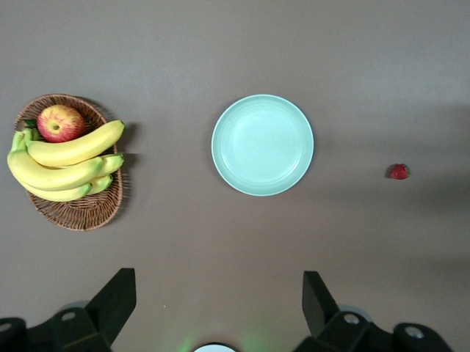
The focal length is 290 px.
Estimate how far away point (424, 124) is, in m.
0.56
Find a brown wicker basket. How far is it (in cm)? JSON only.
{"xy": [89, 213], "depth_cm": 61.3}
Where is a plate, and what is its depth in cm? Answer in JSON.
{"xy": [263, 135], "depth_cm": 56.6}
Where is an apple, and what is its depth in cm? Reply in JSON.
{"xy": [61, 124], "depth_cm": 50.5}
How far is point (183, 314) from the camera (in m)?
0.68
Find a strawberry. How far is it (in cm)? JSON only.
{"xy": [399, 170], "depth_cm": 56.7}
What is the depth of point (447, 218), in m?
0.61
